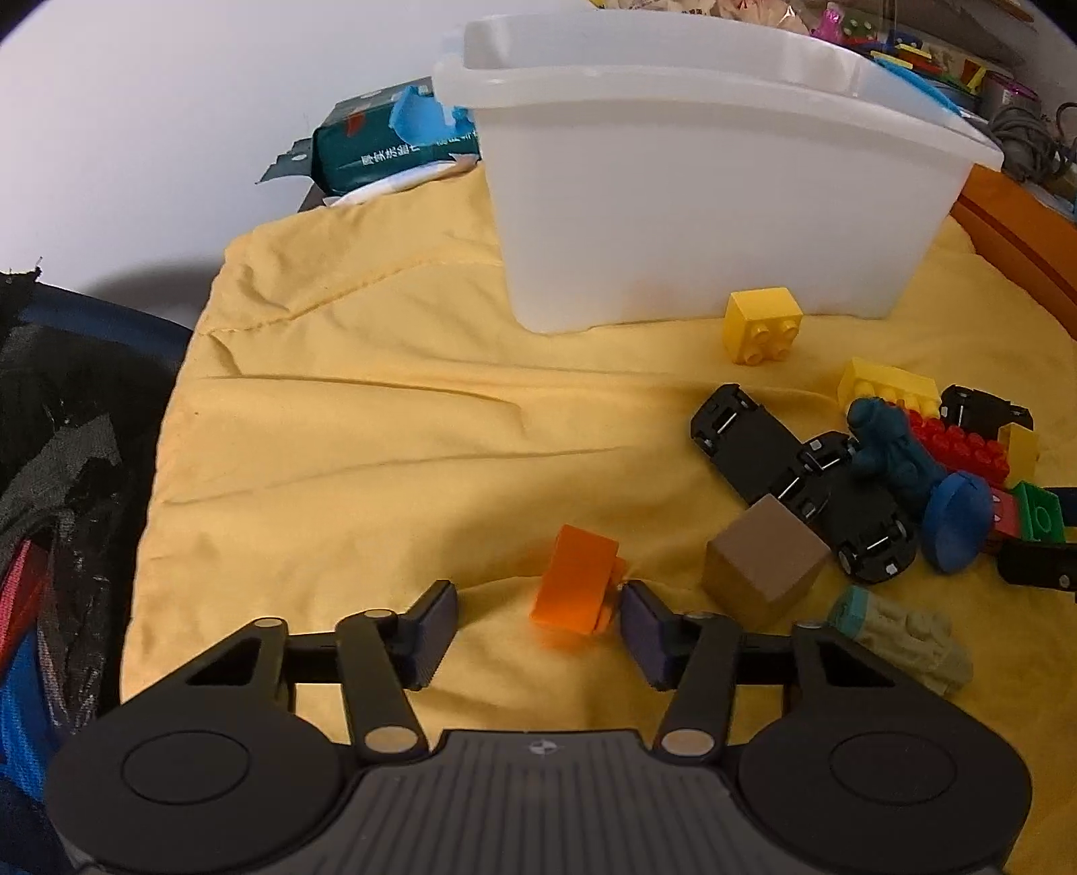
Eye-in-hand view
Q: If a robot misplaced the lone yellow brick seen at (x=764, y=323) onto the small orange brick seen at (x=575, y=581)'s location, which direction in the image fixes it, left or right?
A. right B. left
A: A. right
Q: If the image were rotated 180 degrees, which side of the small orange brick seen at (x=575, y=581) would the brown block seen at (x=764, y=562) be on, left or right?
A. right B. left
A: B. left
